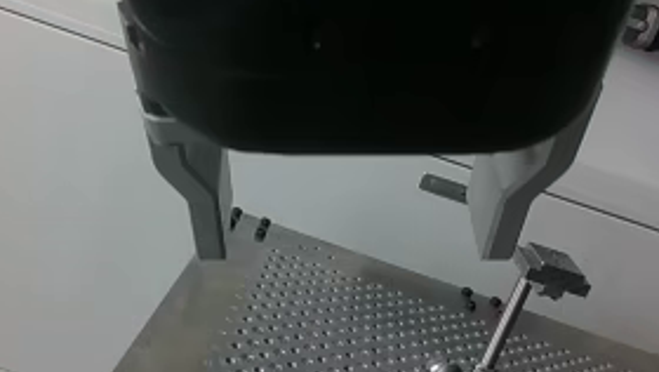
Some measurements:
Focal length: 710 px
For this image, determine the depth of the surface at (1, 104). Use feet. The camera is 3.9 feet from the surface at (1, 104).
I'd like the distance from the camera to the surface at (81, 279). Use feet. 4.1 feet.
What's the range from the camera to the surface at (20, 354)? Use feet. About 4.3 feet.
Can you tell how far the surface at (641, 20) is from the camera? Use feet. It's roughly 4.0 feet from the lens.
What is the depth value of the surface at (109, 307)? Use feet. 4.2 feet, roughly.
